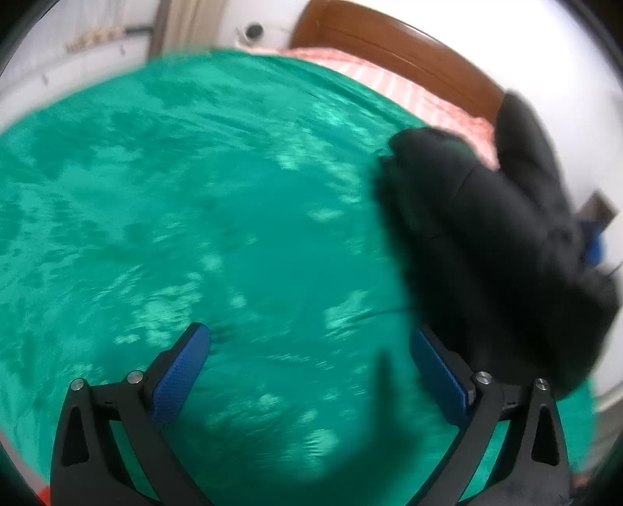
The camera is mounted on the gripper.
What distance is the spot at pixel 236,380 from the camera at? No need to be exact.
Approximately 10 centimetres.

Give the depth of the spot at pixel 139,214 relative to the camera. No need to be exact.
Approximately 13 centimetres.

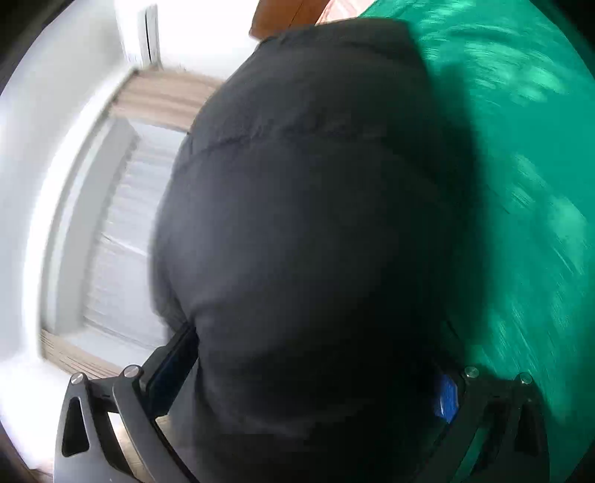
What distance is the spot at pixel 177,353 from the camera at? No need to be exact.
Approximately 8 centimetres.

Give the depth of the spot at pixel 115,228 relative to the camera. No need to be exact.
Approximately 205 centimetres.

